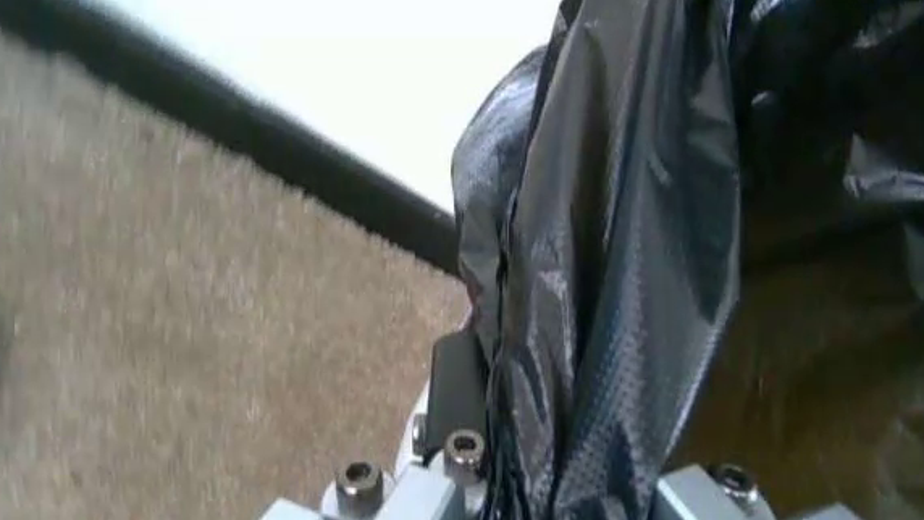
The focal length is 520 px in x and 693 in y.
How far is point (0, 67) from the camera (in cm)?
34.3
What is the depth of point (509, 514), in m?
0.09
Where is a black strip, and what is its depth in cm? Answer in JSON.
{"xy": [37, 12], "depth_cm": 33.9}
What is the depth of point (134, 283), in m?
0.35
